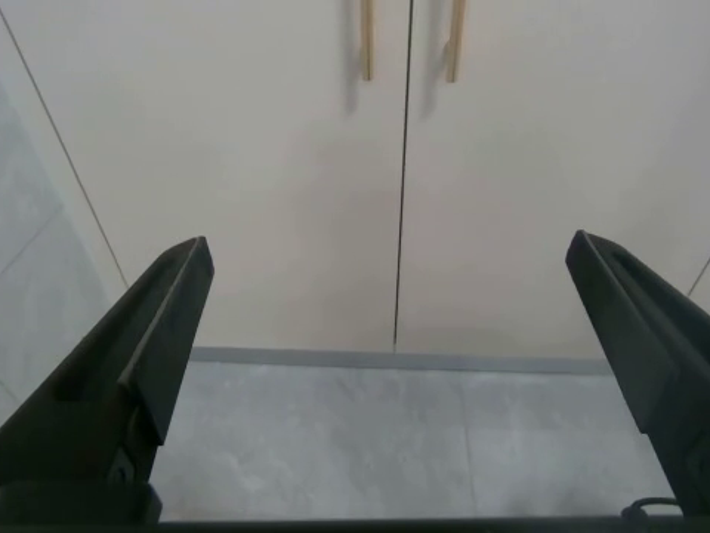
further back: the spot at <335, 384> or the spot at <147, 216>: the spot at <335, 384>
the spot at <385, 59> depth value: 46.8 cm
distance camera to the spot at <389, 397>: 83.4 cm
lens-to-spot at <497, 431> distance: 78.2 cm
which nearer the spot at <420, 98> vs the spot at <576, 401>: the spot at <420, 98>
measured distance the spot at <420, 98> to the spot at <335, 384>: 54.2 cm
